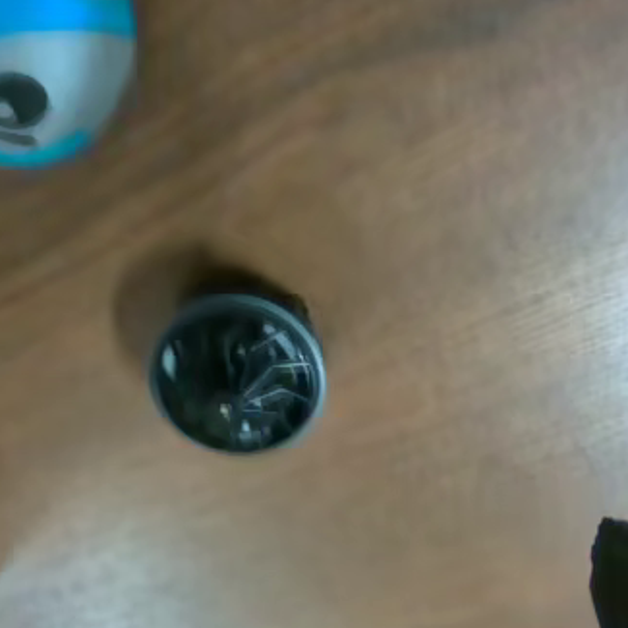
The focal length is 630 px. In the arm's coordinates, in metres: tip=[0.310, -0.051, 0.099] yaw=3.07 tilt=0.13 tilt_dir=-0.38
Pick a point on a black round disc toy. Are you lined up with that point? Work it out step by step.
Black round disc toy: at (236, 368)
Where the gripper would land: (296, 336)
Gap right in the picture ≈ -0.016 m
Gap up in the picture ≈ -0.009 m
Picture right, in the arm's axes = (cos(yaw), sin(yaw)) = (cos(3.07), sin(3.07)) = (-0.997, 0.072)
Picture up, in the arm's axes = (-sin(yaw), cos(yaw)) = (-0.072, -0.997)
Move = gap right · picture right + gap up · picture up = -0.016 · (-0.997, 0.072) + (-0.009) · (-0.072, -0.997) = (0.017, 0.008) m
Goal = tip + move = (0.310, -0.051) + (0.017, 0.008) = (0.327, -0.043) m
Length of the move = √(0.017² + 0.008²) = 0.019 m
Lined up (within 0.02 m)? 0.019 < 0.02, so yes
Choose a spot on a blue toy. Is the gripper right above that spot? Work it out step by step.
Blue toy: at (0, 60)
Where the gripper would land: (296, 336)
Gap right in the picture ≈ -0.057 m
Gap up in the picture ≈ 0.070 m
Picture right, in the arm's axes = (cos(yaw), sin(yaw)) = (cos(3.07), sin(3.07)) = (-0.997, 0.072)
Picture up, in the arm's axes = (-sin(yaw), cos(yaw)) = (-0.072, -0.997)
Move = gap right · picture right + gap up · picture up = -0.057 · (-0.997, 0.072) + 0.070 · (-0.072, -0.997) = (0.052, -0.074) m
Goal = tip + move = (0.310, -0.051) + (0.052, -0.074) = (0.362, -0.125) m
Length of the move = √(0.052² + (-0.074)²) = 0.090 m
Lined up (within 0.02 m)? 0.090 ≥ 0.02, so no
